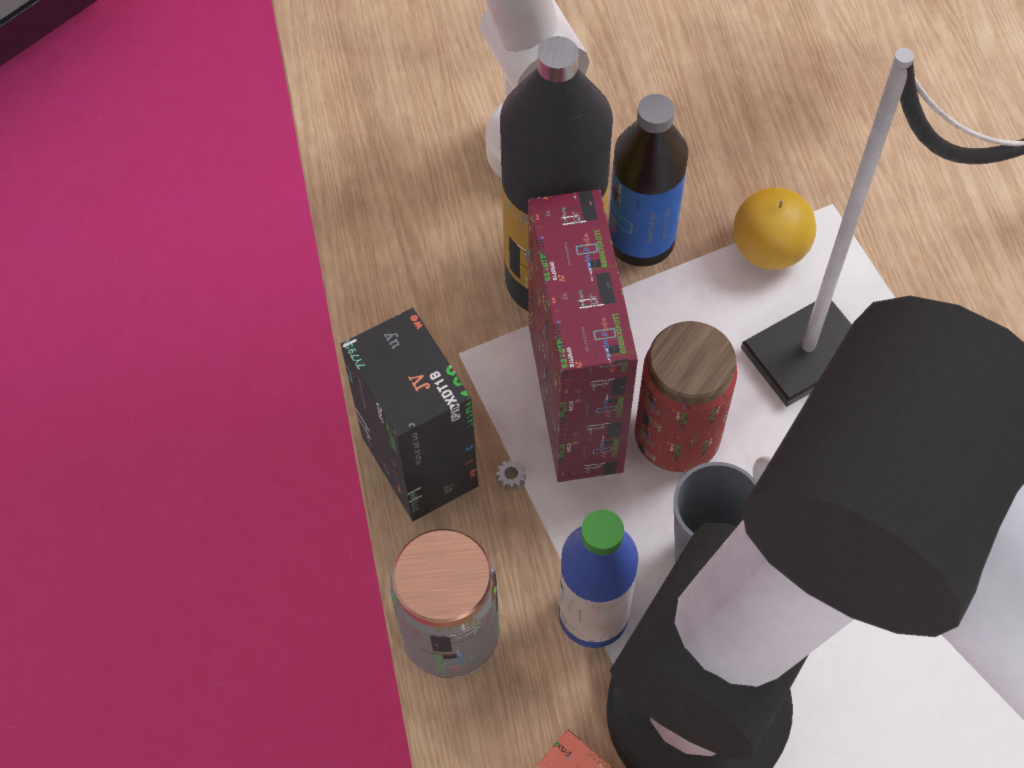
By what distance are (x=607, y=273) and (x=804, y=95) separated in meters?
0.438

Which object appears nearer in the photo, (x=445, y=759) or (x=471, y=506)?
(x=445, y=759)

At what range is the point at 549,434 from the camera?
51.34 inches

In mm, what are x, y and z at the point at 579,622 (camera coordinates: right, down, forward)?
(52, 185, 1180)

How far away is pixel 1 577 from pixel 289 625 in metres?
0.429

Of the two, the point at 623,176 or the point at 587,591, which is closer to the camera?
the point at 587,591

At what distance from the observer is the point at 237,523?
2241 mm

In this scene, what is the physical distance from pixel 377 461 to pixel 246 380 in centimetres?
109.6

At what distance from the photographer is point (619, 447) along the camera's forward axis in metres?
1.249

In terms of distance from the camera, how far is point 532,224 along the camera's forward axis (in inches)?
46.38

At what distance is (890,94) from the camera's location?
1.017 metres

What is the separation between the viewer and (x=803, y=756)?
3.882 ft

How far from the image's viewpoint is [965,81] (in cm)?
148.6

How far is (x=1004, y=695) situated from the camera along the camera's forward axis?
2.366ft

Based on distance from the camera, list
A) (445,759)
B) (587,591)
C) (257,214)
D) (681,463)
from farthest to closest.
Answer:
(257,214), (681,463), (445,759), (587,591)

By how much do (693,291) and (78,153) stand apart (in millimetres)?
1506

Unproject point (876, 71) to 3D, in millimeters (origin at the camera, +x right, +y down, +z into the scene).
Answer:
(357, -306, 1493)
